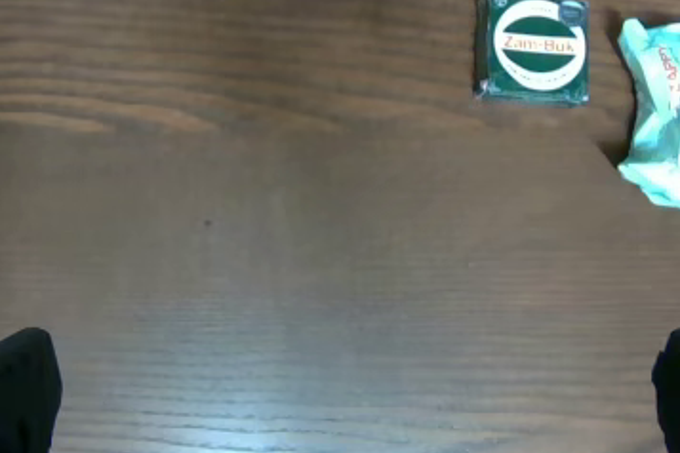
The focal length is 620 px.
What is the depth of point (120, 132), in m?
0.362
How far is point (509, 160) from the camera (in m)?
0.381
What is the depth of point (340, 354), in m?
0.353
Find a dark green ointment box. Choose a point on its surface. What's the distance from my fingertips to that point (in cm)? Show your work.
Where the fingertips would meet: pixel (345, 366), depth ~ 9.5 cm
Dark green ointment box: pixel (530, 23), depth ~ 37.0 cm
Forward = object depth - fingertip depth = 37.0 - 9.5 = 27.5 cm
Right of the fingertips ~ 10.8 cm
Down from the fingertips ~ -10.8 cm
Straight-line distance = sqrt(forward**2 + right**2 + down**2) = sqrt(27.5**2 + 10.8**2 + (-10.8)**2) = 31.5 cm
